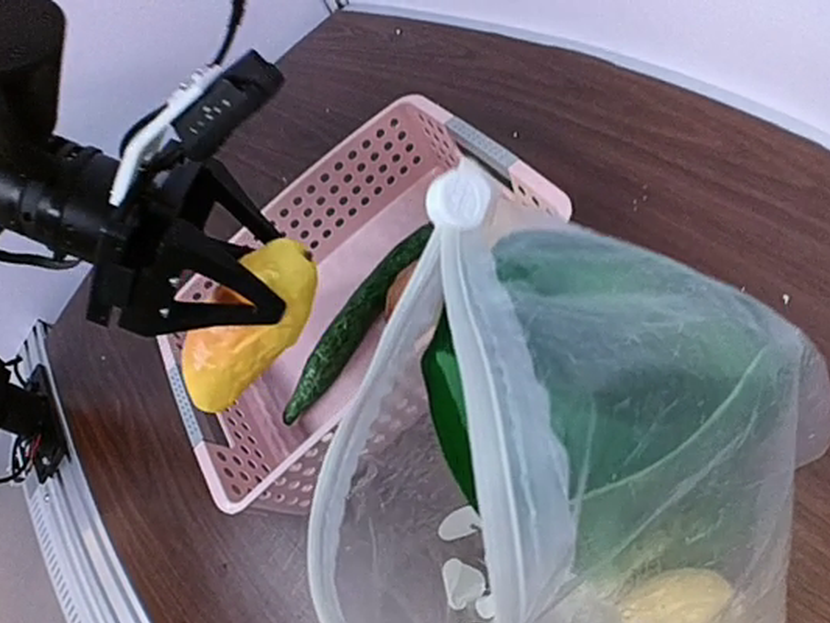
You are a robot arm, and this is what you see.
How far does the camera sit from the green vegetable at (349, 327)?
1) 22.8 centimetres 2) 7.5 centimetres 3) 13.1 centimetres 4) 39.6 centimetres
4

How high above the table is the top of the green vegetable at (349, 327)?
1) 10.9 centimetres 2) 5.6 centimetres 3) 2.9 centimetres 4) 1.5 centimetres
3

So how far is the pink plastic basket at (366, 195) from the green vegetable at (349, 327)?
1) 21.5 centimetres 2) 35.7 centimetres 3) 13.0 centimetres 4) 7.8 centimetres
3

